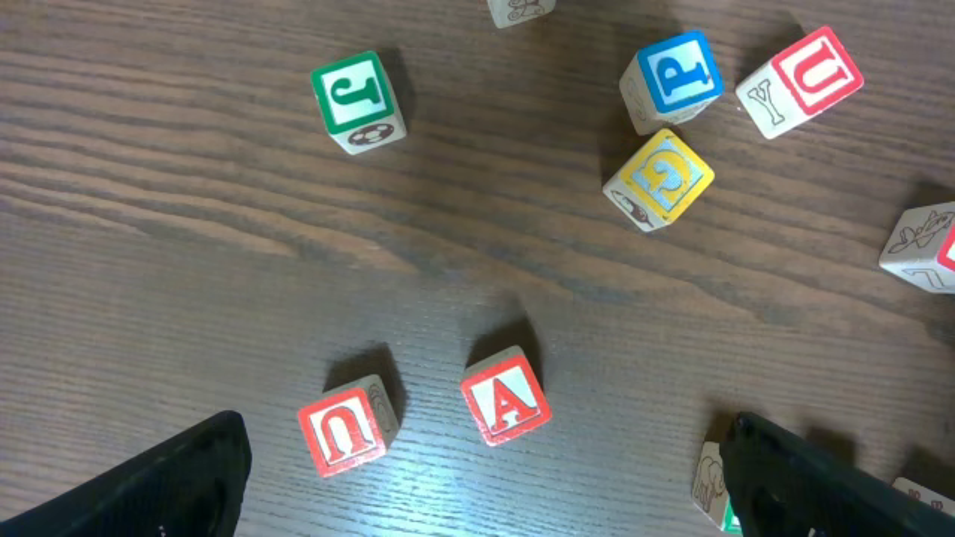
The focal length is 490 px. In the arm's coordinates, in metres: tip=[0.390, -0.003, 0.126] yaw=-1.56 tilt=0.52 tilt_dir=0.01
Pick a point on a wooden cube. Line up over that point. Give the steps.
Wooden cube: pixel (349, 422)
Where the gripper would land: (478, 365)
Error right in the image ≈ -0.052 m
Error up in the image ≈ -0.024 m
Image right, in the arm's axes = (cos(yaw), sin(yaw)) = (cos(-1.56), sin(-1.56)) = (0.011, -1.000)
Image up, in the arm's axes = (-sin(yaw), cos(yaw)) = (1.000, 0.011)
Move = error right × image right + error up × image up = -0.052 × (0.011, -1.000) + (-0.024) × (1.000, 0.011) = (-0.025, 0.052) m
Goal = tip + move = (0.390, -0.003) + (-0.025, 0.052) = (0.365, 0.049) m
Distance to move = √((-0.025)² + 0.052²) = 0.058 m
Lined up already (within 0.02 m)? 0.058 ≥ 0.02, so no
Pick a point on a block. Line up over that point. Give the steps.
Block: pixel (811, 75)
Where the gripper would land: (478, 365)
Error right in the image ≈ 0.138 m
Error up in the image ≈ 0.123 m
Image right, in the arm's axes = (cos(yaw), sin(yaw)) = (cos(-1.56), sin(-1.56)) = (0.011, -1.000)
Image up, in the arm's axes = (-sin(yaw), cos(yaw)) = (1.000, 0.011)
Move = error right × image right + error up × image up = 0.138 × (0.011, -1.000) + 0.123 × (1.000, 0.011) = (0.125, -0.137) m
Goal = tip + move = (0.390, -0.003) + (0.125, -0.137) = (0.515, -0.140) m
Distance to move = √(0.125² + (-0.137)²) = 0.185 m
Lined up already (within 0.02 m)? 0.185 ≥ 0.02, so no
